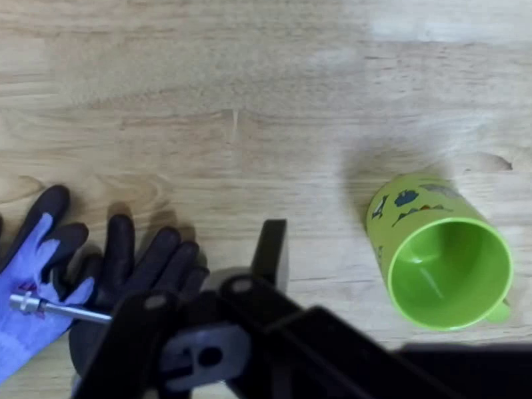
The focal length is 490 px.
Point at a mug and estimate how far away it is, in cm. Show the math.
Position in the image: (440, 257)
Edge pixels: (412, 173), (468, 325)
Apparent span = sqrt((468 - 412)^2 + (325 - 173)^2) = 162 px
Actual span: about 12.1 cm
Distance = focal length * actual span / apparent span = 490 * 12.1 / 162 = 36.6 cm
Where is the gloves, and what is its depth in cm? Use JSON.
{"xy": [1, 330], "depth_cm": 39.0}
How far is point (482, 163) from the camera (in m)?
0.401
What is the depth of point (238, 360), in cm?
11.6
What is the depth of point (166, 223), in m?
0.395
